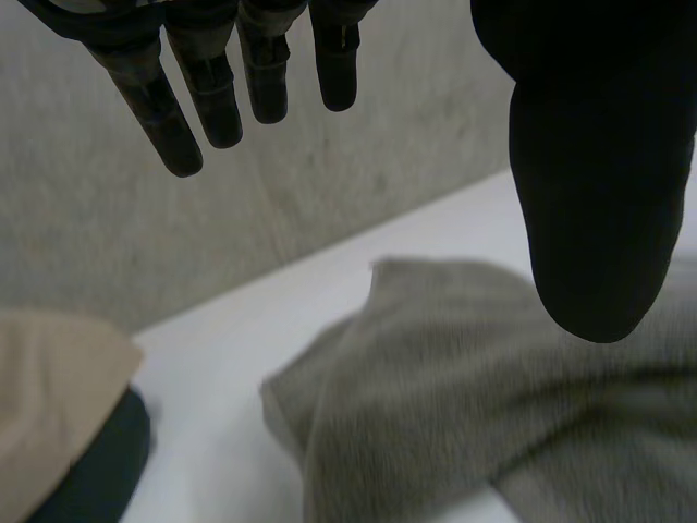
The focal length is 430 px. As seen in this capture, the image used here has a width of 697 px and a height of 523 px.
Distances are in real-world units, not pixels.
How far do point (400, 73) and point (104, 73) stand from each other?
0.461 metres

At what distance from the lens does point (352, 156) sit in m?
0.733

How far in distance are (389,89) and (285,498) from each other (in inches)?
26.34

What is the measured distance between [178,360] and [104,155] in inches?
12.00

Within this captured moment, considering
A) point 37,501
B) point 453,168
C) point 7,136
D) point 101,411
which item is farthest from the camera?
point 453,168

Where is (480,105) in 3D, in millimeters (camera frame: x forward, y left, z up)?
(832, -256, 313)

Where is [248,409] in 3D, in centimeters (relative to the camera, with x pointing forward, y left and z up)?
(34.9, 8.2, -11.8)

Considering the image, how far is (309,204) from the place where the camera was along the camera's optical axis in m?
0.713

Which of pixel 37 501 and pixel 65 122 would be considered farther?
pixel 65 122

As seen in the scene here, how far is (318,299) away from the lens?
534 mm

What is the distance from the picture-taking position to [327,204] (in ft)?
2.385

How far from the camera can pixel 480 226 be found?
608mm

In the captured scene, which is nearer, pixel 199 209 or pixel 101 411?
pixel 101 411

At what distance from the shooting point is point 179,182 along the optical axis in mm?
621

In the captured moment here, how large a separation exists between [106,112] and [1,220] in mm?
190

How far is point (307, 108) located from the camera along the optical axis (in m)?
0.685

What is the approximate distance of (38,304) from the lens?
0.570 meters

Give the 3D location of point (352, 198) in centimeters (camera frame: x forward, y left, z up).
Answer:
(74.6, -0.5, 11.5)

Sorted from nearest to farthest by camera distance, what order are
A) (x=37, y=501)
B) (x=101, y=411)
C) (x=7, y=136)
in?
(x=37, y=501) → (x=101, y=411) → (x=7, y=136)

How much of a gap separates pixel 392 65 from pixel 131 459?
0.691m

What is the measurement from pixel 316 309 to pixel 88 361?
0.812 feet

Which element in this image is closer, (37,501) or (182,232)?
(37,501)

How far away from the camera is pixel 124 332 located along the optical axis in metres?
0.622
